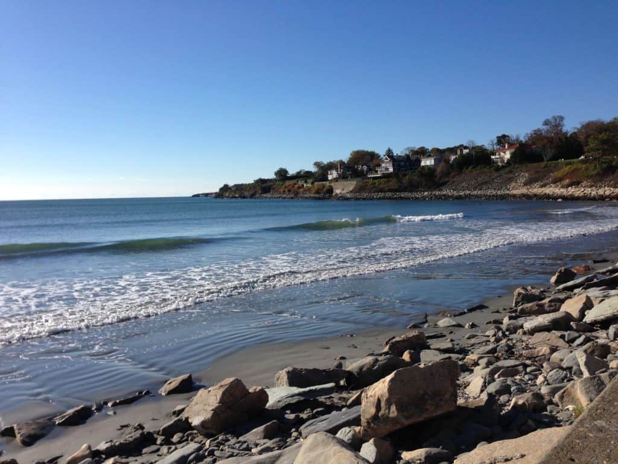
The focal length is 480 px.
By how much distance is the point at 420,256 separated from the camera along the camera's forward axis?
1898 centimetres

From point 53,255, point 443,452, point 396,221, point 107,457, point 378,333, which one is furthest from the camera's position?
point 396,221

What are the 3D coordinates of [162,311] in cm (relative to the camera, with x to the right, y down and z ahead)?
(-334, 180, 1098)

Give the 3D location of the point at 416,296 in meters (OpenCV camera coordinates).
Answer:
(2.62, 1.59, 11.84)

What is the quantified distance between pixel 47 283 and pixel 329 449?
48.3 feet

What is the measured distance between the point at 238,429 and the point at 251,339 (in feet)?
12.7

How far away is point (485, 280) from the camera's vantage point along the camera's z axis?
545 inches

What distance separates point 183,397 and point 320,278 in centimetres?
858

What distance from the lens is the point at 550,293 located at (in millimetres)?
11219

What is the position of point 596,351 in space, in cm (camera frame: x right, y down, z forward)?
(333, 138, 561)

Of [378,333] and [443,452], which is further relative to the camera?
[378,333]

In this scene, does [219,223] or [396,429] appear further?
[219,223]

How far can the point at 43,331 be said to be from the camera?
954 centimetres

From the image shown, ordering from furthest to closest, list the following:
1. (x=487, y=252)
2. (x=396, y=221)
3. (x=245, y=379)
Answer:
(x=396, y=221), (x=487, y=252), (x=245, y=379)

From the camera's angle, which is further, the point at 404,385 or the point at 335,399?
the point at 335,399

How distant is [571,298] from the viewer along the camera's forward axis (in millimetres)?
9195

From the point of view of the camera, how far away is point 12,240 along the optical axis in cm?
3719

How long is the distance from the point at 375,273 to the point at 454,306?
472 centimetres

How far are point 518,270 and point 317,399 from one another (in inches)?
471

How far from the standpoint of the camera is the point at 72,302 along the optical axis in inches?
477

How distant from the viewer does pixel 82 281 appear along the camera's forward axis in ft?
50.7

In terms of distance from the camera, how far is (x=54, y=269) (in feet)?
61.8

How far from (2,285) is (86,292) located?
13.7 feet
